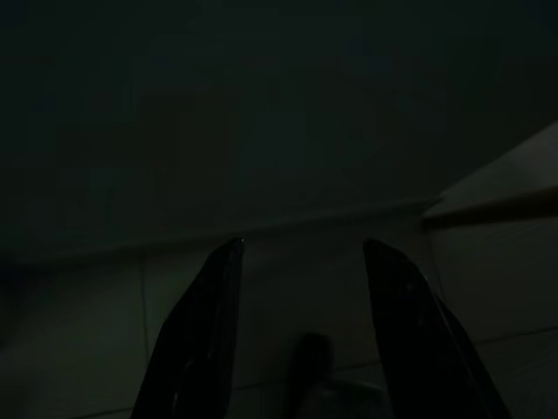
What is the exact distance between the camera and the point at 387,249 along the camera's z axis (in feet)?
0.330

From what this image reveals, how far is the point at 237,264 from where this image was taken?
103mm

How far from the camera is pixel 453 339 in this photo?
70 mm
